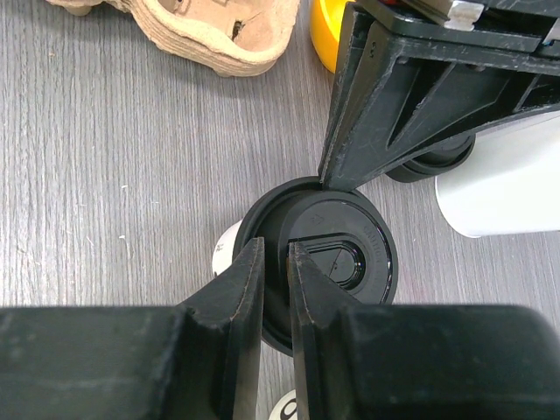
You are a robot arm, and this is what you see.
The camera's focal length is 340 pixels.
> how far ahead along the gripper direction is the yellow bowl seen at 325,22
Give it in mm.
roughly 189 mm
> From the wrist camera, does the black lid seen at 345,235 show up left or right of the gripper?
right
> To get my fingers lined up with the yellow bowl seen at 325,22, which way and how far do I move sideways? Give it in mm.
right: 35 mm
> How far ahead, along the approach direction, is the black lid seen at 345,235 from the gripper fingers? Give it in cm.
roughly 1.2 cm
